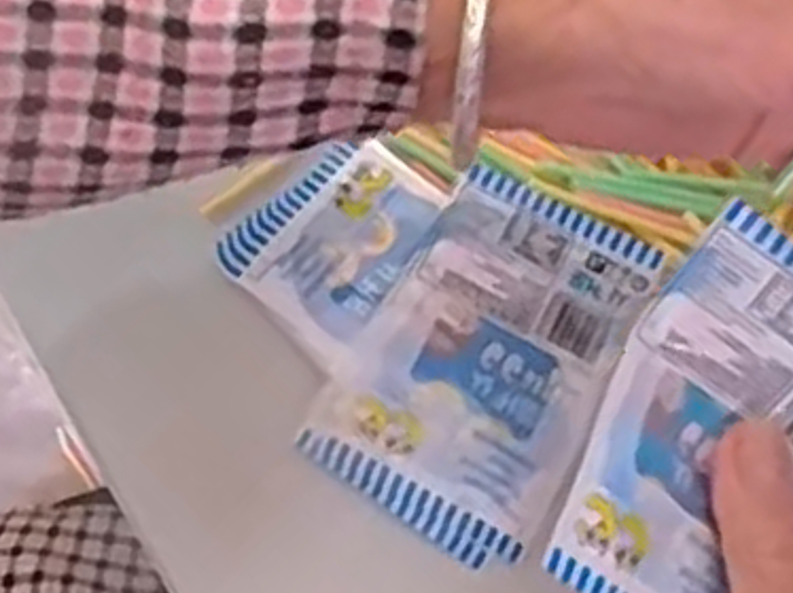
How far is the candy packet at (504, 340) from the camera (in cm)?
39.2
